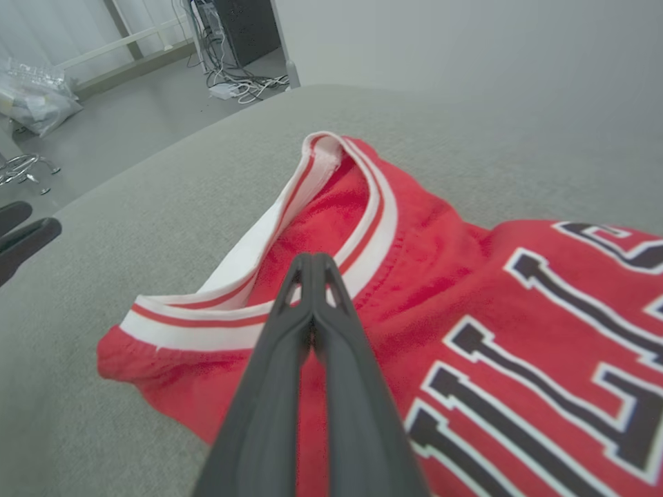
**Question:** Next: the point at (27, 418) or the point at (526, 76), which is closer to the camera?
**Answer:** The point at (27, 418)

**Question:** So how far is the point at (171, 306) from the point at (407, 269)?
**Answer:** 109 millimetres

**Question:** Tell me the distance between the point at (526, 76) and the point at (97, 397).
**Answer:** 702 millimetres

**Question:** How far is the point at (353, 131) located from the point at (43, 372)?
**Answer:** 329 millimetres

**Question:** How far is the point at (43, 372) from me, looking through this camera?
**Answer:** 206 millimetres

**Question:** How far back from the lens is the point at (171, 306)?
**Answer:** 155 millimetres

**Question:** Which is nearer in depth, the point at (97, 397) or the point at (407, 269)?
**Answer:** The point at (407, 269)

